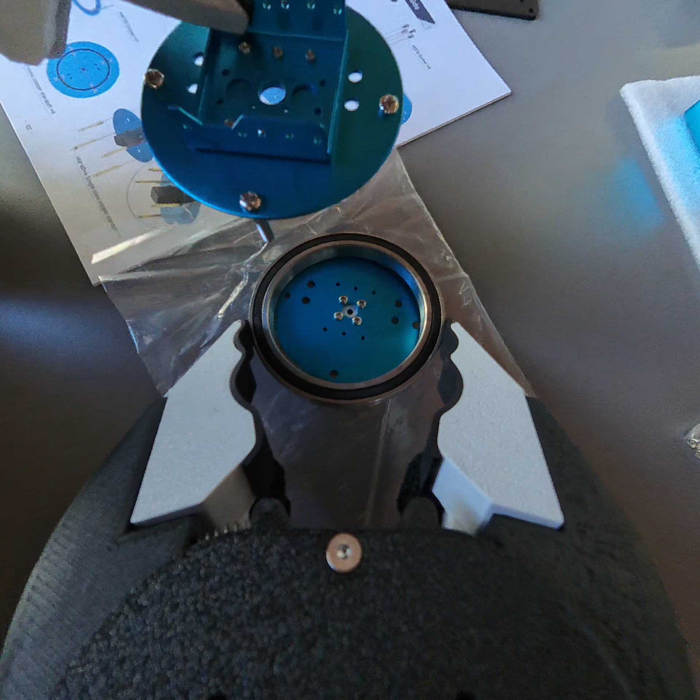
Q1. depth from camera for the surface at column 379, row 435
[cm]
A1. 15.2

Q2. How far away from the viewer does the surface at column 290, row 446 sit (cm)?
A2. 14.7

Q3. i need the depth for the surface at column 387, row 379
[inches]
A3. 5.3

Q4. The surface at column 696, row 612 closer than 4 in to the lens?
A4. Nope.

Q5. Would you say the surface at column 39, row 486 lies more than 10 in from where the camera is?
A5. Nope.

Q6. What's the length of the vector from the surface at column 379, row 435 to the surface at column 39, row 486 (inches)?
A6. 6.3

